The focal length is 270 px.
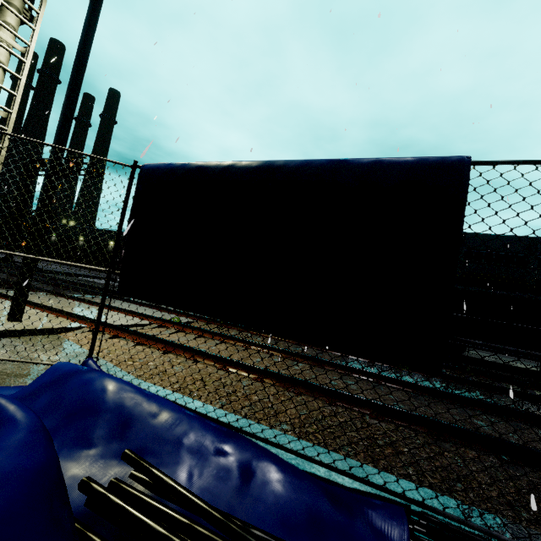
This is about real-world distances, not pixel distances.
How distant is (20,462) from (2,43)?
1033 cm

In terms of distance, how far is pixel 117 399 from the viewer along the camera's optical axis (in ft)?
8.56

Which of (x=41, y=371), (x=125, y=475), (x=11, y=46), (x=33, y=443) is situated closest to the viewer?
(x=33, y=443)

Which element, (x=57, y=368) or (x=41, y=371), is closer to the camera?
(x=57, y=368)

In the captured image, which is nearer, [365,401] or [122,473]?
[122,473]

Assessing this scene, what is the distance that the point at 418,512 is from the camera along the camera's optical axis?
2.29 metres

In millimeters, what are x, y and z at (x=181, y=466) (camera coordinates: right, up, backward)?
(-720, -1580, -2184)

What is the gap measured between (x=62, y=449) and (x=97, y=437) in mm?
241

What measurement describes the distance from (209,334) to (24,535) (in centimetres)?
651

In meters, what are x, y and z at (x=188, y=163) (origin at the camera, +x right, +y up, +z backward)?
(-1.10, 1.42, -3.60)

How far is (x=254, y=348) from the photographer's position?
274 inches

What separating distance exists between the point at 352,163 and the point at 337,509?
118 inches

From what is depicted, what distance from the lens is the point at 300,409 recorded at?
3807 mm

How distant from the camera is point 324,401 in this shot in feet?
13.6

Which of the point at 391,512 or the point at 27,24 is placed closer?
the point at 391,512

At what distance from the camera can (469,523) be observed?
82.6 inches

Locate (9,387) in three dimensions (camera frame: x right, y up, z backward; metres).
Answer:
(-3.04, -1.36, -3.15)

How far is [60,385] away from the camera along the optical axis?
9.14 ft

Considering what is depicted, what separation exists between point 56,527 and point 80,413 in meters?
1.41

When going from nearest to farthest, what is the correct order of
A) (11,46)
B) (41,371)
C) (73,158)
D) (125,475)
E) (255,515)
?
(255,515)
(125,475)
(41,371)
(11,46)
(73,158)

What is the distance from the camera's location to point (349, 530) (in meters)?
1.90

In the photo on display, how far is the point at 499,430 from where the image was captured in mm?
4344

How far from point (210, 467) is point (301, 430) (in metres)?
1.48
